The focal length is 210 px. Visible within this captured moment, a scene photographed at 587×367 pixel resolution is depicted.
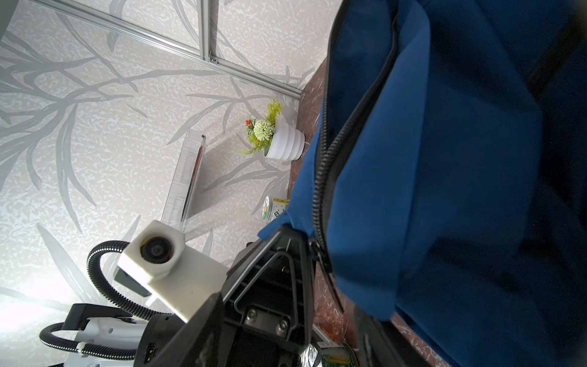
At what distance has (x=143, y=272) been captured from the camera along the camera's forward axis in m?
0.134

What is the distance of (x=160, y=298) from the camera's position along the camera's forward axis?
14.0cm

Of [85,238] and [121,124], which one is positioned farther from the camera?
[121,124]

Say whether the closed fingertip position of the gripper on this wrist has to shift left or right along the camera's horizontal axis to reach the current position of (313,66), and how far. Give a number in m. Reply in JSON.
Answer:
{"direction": "right", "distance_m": 0.103}

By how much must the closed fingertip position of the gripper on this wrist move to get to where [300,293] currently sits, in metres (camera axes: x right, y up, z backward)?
(0.010, -0.011, -0.031)

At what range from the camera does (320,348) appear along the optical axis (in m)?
0.321

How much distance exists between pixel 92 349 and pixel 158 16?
82.8 centimetres

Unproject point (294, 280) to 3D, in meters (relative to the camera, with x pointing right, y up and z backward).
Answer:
(0.005, -0.050, -0.117)

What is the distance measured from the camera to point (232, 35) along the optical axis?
69.5cm

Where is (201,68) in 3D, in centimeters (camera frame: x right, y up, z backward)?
(-32.7, 42.2, -79.7)

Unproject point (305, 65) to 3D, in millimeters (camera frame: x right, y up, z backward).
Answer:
(74, 413, -764)

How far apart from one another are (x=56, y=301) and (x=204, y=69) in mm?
825

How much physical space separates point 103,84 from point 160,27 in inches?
10.30

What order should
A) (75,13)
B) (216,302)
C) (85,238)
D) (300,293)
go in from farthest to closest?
(75,13), (85,238), (300,293), (216,302)

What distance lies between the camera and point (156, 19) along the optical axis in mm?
676

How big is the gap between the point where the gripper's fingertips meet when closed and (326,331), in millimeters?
382

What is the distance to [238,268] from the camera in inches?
5.25

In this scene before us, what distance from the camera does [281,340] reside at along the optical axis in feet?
0.428

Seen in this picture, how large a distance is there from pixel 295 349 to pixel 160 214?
70.0 centimetres

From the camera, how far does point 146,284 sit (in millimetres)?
138

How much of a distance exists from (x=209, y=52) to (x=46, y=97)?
509mm

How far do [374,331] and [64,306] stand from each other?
0.875 metres

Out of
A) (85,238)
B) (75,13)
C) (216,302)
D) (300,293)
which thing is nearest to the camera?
(216,302)

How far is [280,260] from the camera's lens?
5.07 inches

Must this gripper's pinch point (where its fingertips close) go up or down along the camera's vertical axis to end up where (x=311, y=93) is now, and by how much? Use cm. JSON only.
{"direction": "up", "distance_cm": 35.4}

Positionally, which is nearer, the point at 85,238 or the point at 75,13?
the point at 85,238
